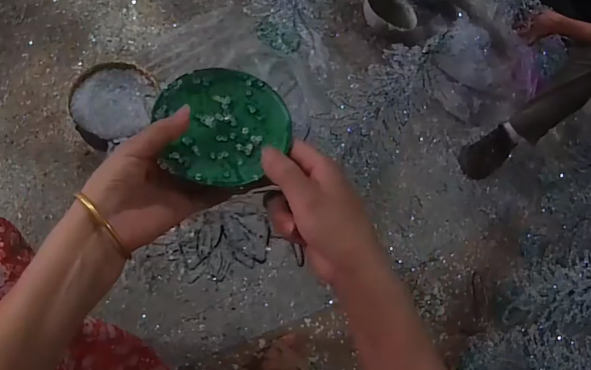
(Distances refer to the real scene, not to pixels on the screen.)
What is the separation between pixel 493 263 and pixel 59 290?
1.010m

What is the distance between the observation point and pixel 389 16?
103.4 cm

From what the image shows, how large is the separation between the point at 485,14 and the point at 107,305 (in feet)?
4.834

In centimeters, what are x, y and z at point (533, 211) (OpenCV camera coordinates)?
(69.9, 5.9, 107.3)

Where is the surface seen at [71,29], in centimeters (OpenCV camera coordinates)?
(-50.6, -38.4, 84.0)

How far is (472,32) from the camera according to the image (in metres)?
1.236

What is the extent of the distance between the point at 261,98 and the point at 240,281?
0.512 metres

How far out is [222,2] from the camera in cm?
98.8

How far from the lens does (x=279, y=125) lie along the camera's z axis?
13.47 inches

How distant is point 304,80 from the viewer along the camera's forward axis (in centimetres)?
95.5

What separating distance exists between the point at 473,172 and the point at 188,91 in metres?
0.911

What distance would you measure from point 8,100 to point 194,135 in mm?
699

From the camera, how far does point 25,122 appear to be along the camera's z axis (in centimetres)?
74.9

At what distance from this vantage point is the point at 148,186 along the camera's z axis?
0.294 metres

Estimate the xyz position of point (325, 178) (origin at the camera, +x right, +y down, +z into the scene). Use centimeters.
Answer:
(2.2, -0.5, 30.6)

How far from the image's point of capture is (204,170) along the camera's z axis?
0.311 metres

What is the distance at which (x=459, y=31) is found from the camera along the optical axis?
1.221 meters
